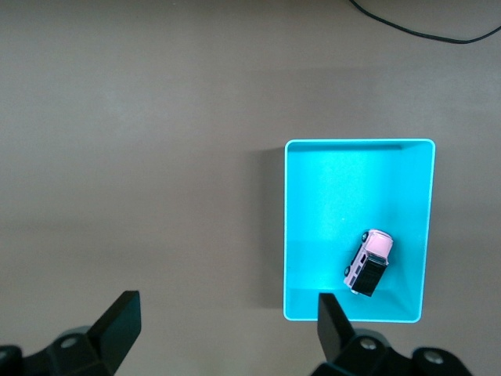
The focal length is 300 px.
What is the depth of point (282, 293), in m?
0.652
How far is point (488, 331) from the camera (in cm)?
63.3
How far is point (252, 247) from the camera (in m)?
0.642
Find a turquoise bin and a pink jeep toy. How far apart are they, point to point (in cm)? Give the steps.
Turquoise bin: at (348, 187), depth ≈ 61.3 cm
Pink jeep toy: at (365, 269), depth ≈ 56.2 cm
Offset in the image plane ≈ 15.4 cm
Depth offset = 61.3 - 56.2 = 5.1 cm
Distance = √(offset in the image plane² + depth offset²) = √(15.4² + 5.1²) = 16.2 cm
